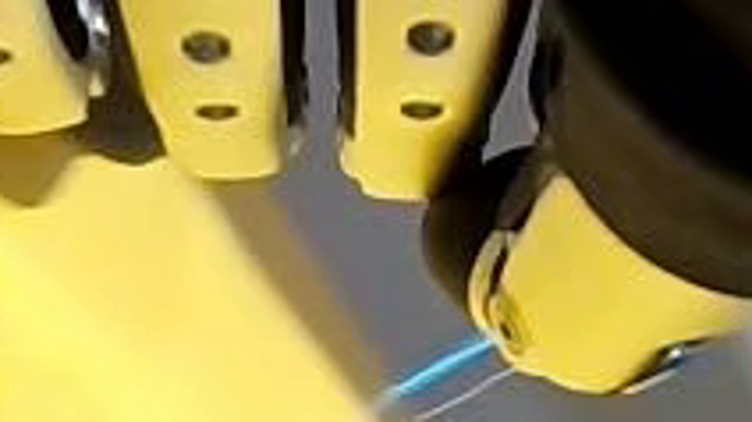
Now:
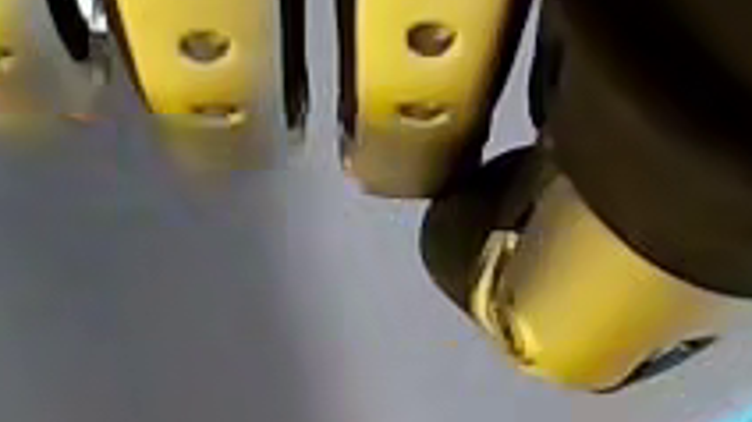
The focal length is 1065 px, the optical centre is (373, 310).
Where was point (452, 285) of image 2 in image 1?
on the gripper
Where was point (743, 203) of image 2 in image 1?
on the gripper
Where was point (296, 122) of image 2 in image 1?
on the gripper
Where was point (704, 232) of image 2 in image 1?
on the gripper
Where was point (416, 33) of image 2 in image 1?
on the gripper
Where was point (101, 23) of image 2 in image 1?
on the gripper
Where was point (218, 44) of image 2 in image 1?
on the gripper
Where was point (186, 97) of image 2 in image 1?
on the gripper
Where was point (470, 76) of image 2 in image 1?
on the gripper
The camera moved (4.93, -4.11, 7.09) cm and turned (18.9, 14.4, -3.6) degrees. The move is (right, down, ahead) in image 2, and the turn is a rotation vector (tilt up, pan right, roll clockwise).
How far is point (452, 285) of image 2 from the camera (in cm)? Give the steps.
Same point in image 1: it moves with the camera, so can't triangulate
Estimated depth ~ 13.0 cm
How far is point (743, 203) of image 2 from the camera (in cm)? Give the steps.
Same point in image 1: it moves with the camera, so can't triangulate
Estimated depth ~ 7.2 cm
